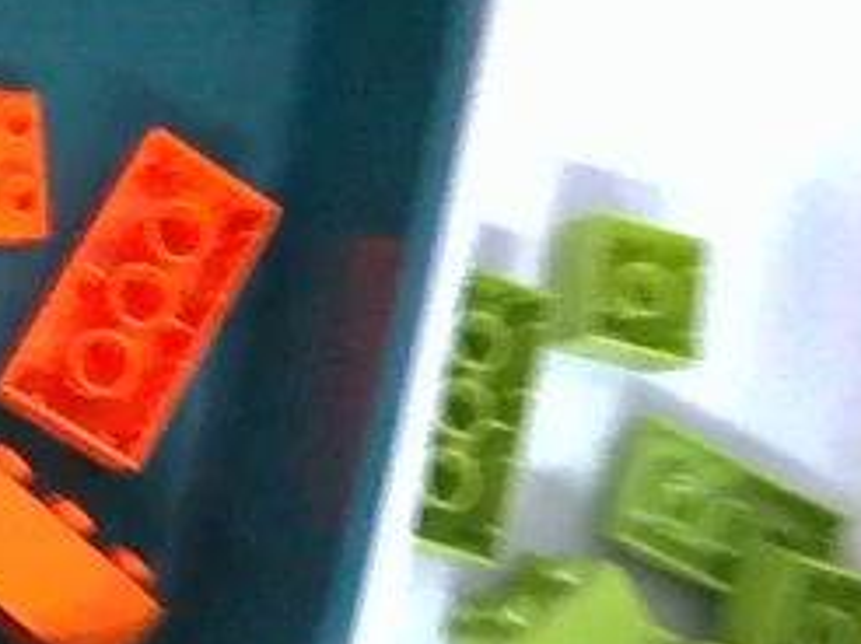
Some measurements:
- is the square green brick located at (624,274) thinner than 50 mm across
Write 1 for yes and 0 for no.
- 1
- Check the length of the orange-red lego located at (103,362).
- About 67 mm.
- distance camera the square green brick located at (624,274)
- About 329 mm.
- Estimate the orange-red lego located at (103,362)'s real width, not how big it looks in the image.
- About 32 mm.
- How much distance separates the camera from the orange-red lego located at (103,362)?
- About 282 mm.
